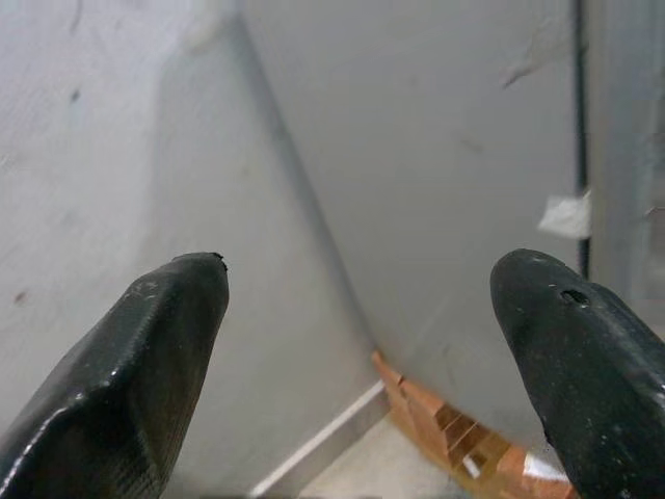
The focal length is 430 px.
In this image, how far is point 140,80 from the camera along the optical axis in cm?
54.3

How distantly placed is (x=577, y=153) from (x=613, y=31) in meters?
0.081

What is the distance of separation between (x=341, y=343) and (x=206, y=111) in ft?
1.689

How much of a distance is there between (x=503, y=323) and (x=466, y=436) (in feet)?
2.745

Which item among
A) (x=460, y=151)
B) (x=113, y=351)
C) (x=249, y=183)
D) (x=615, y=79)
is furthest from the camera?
(x=249, y=183)

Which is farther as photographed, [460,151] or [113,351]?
[460,151]

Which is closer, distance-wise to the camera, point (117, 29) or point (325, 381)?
point (117, 29)

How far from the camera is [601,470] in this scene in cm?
6.5

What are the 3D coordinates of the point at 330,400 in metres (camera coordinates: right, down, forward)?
(-0.016, 0.319, 0.898)

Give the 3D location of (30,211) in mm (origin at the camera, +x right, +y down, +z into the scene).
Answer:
(-387, -51, 520)

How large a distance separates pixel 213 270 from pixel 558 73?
0.277 meters

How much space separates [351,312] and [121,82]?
565 millimetres

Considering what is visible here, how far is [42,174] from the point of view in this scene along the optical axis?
516mm

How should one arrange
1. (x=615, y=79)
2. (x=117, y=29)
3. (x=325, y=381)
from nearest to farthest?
(x=615, y=79) → (x=117, y=29) → (x=325, y=381)

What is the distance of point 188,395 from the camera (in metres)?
0.078

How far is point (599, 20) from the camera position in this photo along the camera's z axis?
0.792ft

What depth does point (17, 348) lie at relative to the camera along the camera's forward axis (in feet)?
1.822

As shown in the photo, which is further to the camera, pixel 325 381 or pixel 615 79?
pixel 325 381

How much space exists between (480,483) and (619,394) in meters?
0.839

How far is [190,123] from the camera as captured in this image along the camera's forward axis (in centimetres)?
59.0

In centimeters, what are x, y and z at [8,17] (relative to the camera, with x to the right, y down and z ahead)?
(-36.6, -26.1, 46.1)

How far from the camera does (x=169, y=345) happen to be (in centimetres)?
6.9

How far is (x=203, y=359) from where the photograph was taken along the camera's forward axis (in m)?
0.087
